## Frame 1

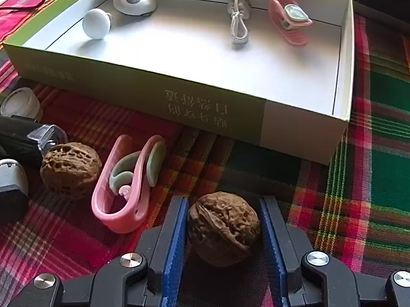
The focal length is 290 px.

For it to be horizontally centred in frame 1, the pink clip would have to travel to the right.
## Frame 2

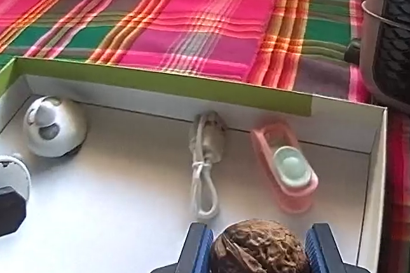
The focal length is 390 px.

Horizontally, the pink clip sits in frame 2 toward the right.
